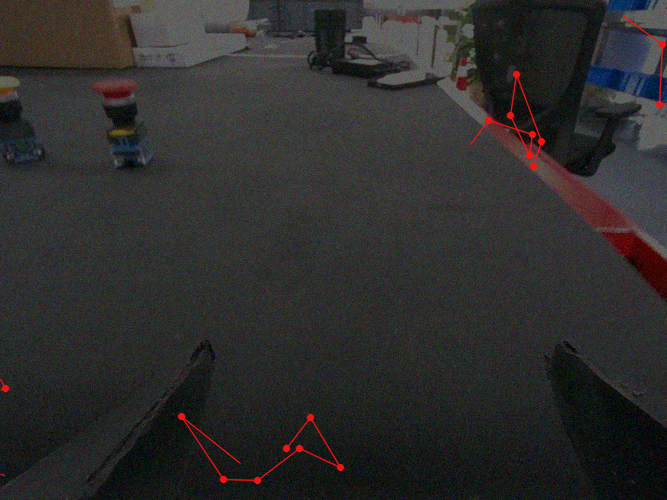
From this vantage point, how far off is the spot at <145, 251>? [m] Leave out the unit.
0.287
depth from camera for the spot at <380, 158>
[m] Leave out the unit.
0.462
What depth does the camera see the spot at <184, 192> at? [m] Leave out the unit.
0.374
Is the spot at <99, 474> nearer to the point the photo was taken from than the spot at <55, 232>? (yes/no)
Yes.
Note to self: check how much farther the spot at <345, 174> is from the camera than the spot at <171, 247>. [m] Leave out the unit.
0.124
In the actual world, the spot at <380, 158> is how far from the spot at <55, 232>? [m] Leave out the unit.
0.311
